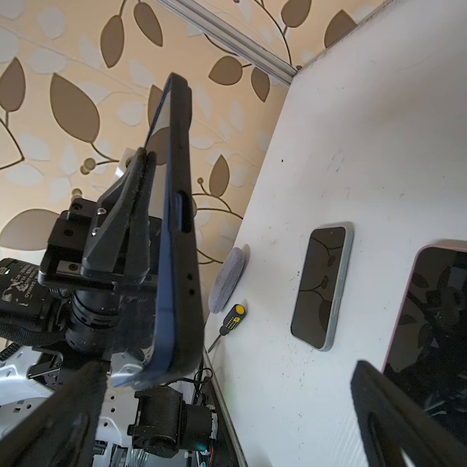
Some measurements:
The camera is separated from the pale-edged handset at x=320, y=287 by 13.5 inches.
For the fingertips to be even with the pink-rimmed handset at x=450, y=343, the arm must advance 3.1 inches.
With respect to the fingers, the pink-rimmed handset at x=450, y=343 is located on the right.
Aligning the TCP with the pale-edged handset at x=320, y=287 requires a shift to the right.
